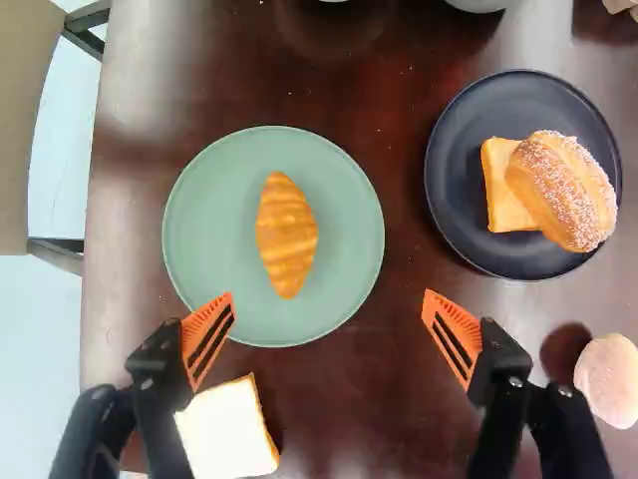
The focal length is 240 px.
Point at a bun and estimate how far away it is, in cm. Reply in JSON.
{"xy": [562, 191], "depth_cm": 21.9}
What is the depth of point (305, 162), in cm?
27.5
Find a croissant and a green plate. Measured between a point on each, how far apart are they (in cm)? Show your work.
Croissant: at (285, 235), depth ≈ 24.4 cm
Green plate: at (203, 206), depth ≈ 27.6 cm
Gap in the image plane ≈ 10.8 cm
Depth gap = 27.6 - 24.4 = 3.2 cm
Distance = sqrt(gap in the image plane^2 + depth gap^2) = sqrt(10.8^2 + 3.2^2) = 11.3 cm
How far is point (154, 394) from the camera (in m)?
0.099
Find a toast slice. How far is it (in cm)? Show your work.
Position in the image: (501, 179)
Edge pixels: (503, 137), (513, 231)
Size in the image = sqrt((513 - 503)^2 + (231 - 137)^2) = 95 px
Actual size ≈ 10.8 cm
Distance = focal length * actual size / size in the image = 240 * 10.8 / 95 = 27.3 cm
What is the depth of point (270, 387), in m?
0.293
